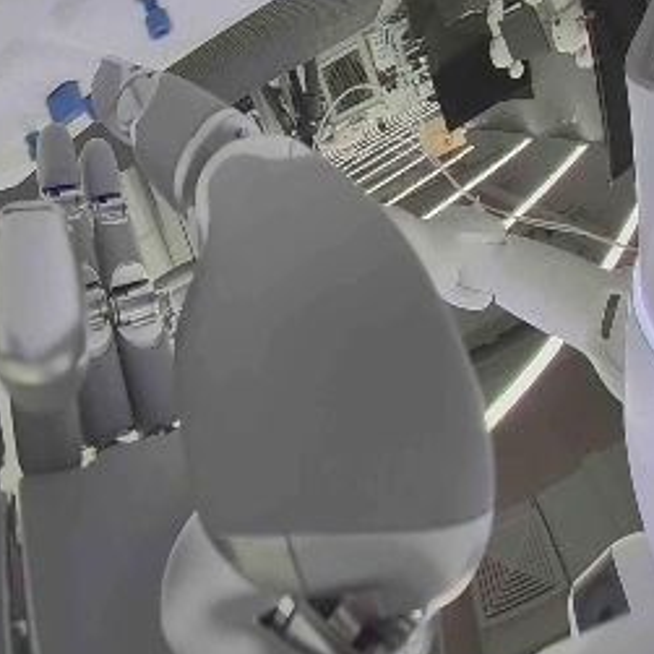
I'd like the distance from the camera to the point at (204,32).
Around 209 millimeters
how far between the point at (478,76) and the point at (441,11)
Around 1060 millimeters
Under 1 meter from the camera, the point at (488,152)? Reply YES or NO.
NO
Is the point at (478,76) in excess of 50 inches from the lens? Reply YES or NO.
YES
